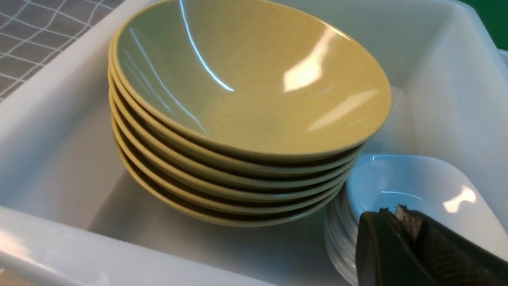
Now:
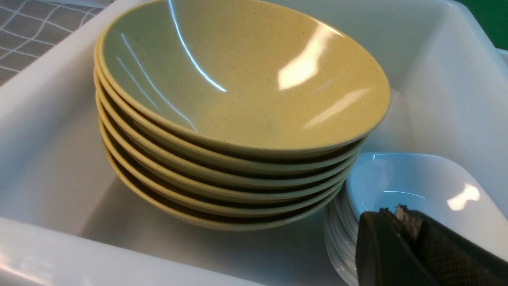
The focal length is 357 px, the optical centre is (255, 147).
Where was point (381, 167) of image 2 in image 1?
[382, 168]
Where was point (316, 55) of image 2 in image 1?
[322, 57]
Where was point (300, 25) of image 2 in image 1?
[307, 26]
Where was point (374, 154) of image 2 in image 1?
[374, 155]
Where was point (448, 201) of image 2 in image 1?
[444, 203]
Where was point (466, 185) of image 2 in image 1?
[464, 188]
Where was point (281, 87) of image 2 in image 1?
[286, 87]
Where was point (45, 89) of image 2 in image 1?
[61, 87]
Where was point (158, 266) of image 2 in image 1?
[168, 262]
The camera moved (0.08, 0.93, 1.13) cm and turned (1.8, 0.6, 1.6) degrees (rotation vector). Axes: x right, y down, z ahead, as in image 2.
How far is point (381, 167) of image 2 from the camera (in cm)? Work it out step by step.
In image 1: (382, 168)
Lens distortion: small
Without the rotation = (382, 168) rotated by (-1.8, -0.6, -1.6) degrees = (379, 176)
Parallax in y = 176 - 167 = 9 px, too small to triangulate
Depth by eye ≈ 32.8 cm
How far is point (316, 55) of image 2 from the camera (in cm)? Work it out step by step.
In image 1: (322, 57)
Lens distortion: small
Without the rotation = (322, 57) rotated by (-1.8, -0.6, -1.6) degrees = (315, 67)
Parallax in y = 67 - 55 = 12 px
Pixels from centre = 67 - 147 = -80 px
Depth = (focal length × move down - pixels from centre × move ahead) / parallax = (357 × 0.93 - (-80) × 1.13) / 12 = (332.01 - (-90.4)) / 12 = 422.41 / 12 = 35.2 cm
